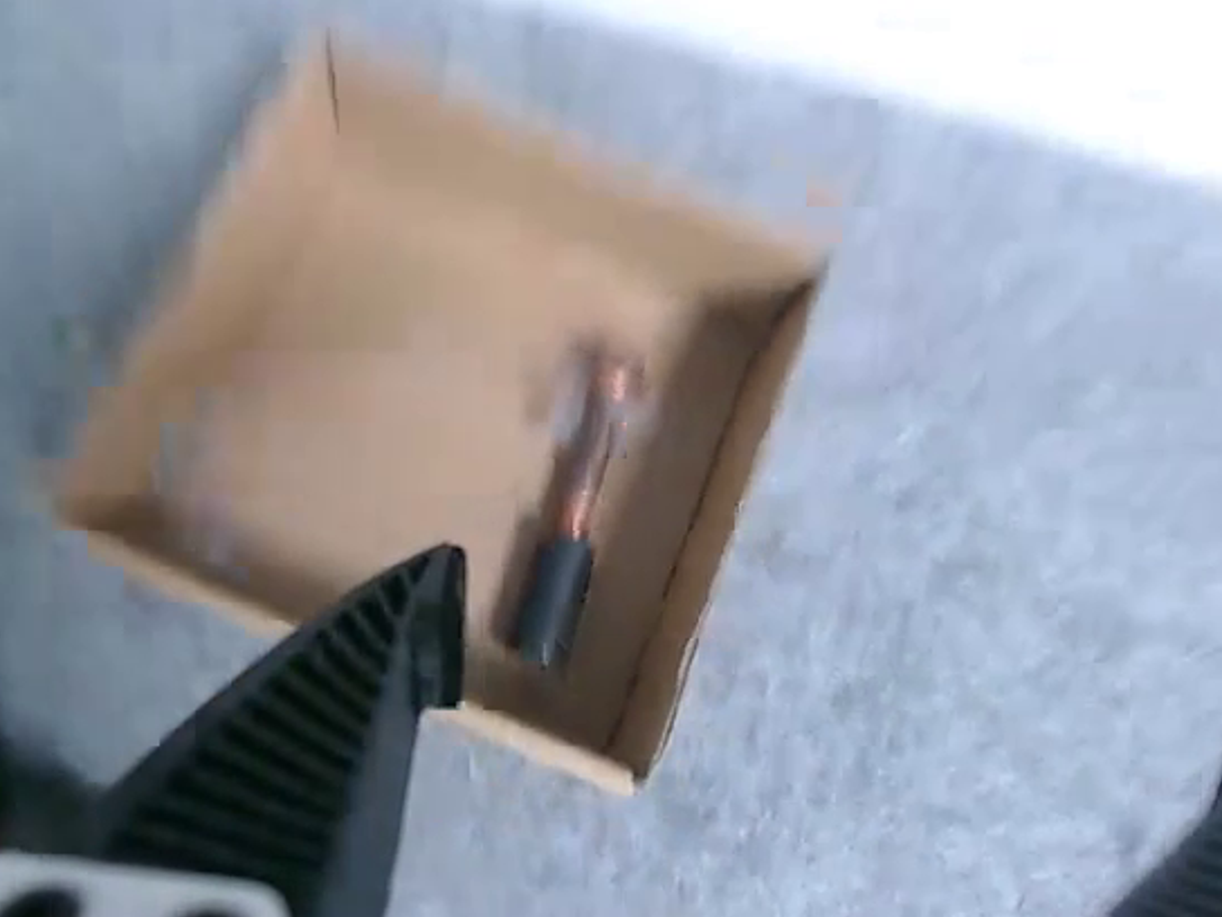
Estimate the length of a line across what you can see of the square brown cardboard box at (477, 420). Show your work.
Real size ≈ 16.0 cm
Edges: (167, 292), (731, 525)
Apparent size = √((731 - 167)² + (525 - 292)²) = 610 px
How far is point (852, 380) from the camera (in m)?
0.332
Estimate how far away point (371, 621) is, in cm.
11.2
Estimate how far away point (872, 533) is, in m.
0.315
